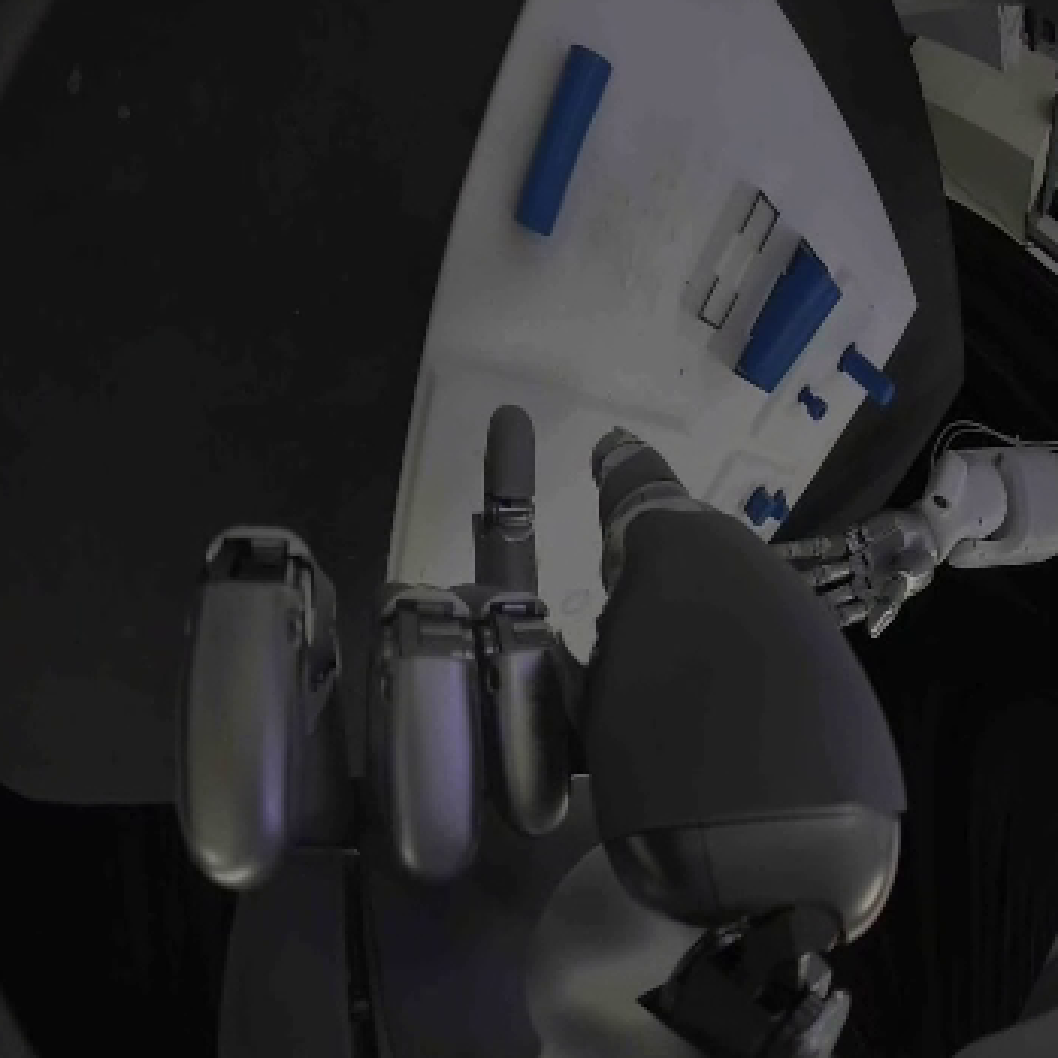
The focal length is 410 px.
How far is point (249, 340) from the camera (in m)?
0.111
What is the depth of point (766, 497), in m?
0.310
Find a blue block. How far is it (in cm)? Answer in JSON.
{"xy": [805, 291], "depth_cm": 16.9}
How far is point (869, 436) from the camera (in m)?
0.388
